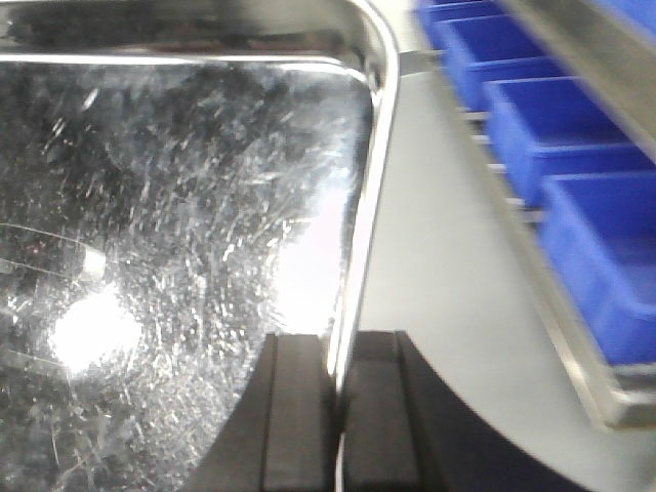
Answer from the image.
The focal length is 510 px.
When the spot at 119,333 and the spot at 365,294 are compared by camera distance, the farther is the spot at 365,294.
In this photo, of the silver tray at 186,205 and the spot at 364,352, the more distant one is the silver tray at 186,205.
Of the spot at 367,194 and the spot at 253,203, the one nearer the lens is the spot at 367,194.
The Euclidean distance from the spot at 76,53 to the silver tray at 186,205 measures 8.3 cm.
